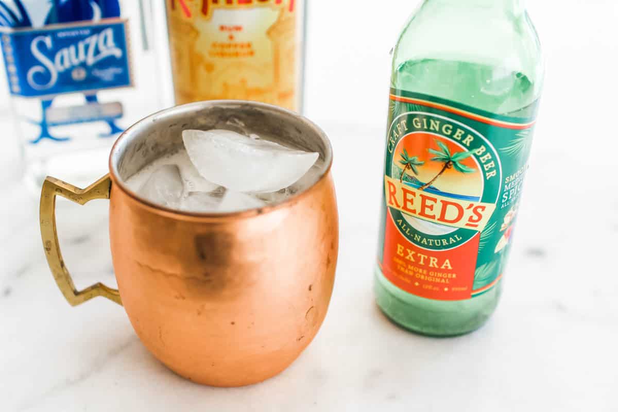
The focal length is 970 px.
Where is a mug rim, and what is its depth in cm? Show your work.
Location: (212, 214)
Edges: (108, 162), (332, 157)
Size in the image = √((332 − 108)² + (162 − 157)²) = 224 px
True size ≈ 8.3 cm
Distance = focal length × true size / size in the image = 970 × 8.3 / 224 = 35.9 cm
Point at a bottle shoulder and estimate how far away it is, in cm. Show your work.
Location: (471, 40)
Edges: (401, 34), (539, 46)
Size in the image = √((539 − 401)² + (46 − 34)²) = 139 px
True size ≈ 5.7 cm
Distance = focal length × true size / size in the image = 970 × 5.7 / 139 = 39.8 cm
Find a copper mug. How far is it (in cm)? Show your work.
Location: (213, 259)
Edges: (109, 160), (309, 340)
Size in the image = √((309 − 109)² + (340 − 160)²) = 269 px
True size ≈ 10.0 cm
Distance = focal length × true size / size in the image = 970 × 10.0 / 269 = 36.1 cm
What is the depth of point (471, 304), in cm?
42.4
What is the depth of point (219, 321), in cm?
35.8
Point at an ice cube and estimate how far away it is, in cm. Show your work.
Location: (245, 160)
Edges: (185, 147), (306, 172)
Size in the image = √((306 − 185)² + (172 − 147)²) = 124 px
True size ≈ 5.0 cm
Distance = focal length × true size / size in the image = 970 × 5.0 / 124 = 39.1 cm
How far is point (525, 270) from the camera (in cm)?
47.1
